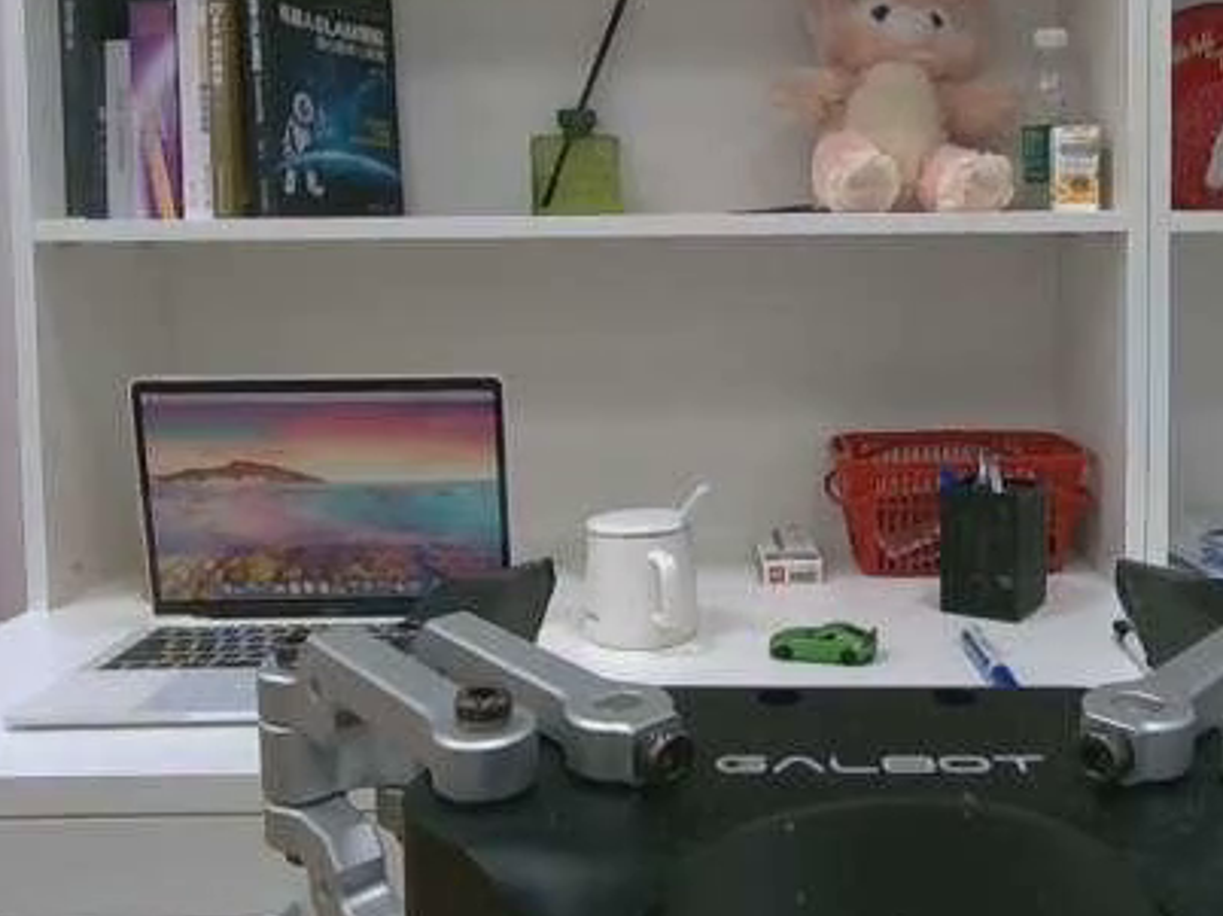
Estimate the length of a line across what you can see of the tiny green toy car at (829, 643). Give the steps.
Real size ≈ 8.2 cm
Edges: (771, 643), (877, 643)
Size in the image = 877 - 771 = 106 px
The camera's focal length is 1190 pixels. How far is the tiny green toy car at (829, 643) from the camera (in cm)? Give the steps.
Depth = focal length * real size / size in the image = 1190 * 8.2 / 106 = 92.1 cm
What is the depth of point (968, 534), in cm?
101.1
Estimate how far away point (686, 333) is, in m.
1.283
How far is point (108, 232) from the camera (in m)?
1.035
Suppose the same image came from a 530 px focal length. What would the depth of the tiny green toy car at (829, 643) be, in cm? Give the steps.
Depth = focal length * real size / size in the image = 530 * 8.2 / 106 = 41.0 cm
